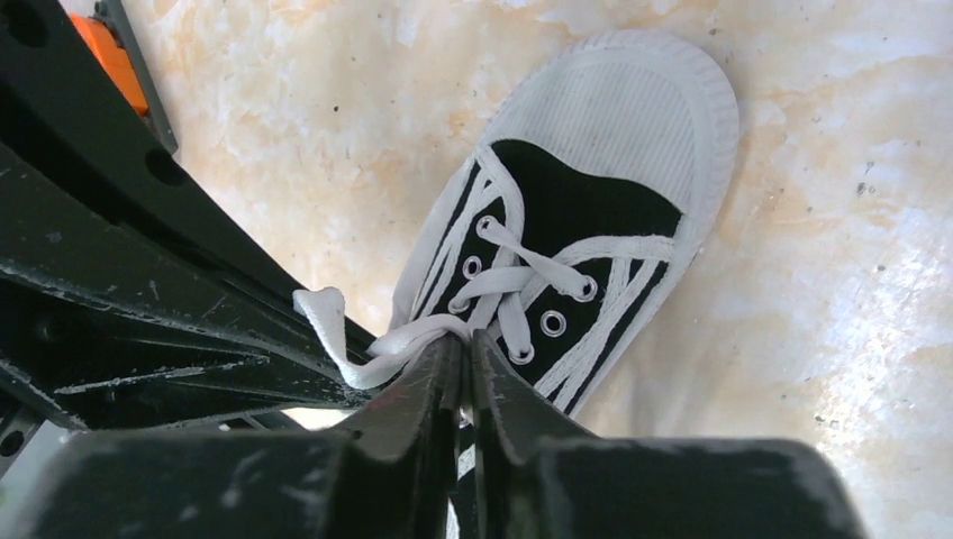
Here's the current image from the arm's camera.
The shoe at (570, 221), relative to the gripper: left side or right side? The answer is right.
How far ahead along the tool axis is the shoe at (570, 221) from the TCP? Estimated 3.6 cm.
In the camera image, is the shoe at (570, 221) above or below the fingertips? The shoe at (570, 221) appears above the fingertips in the camera image.
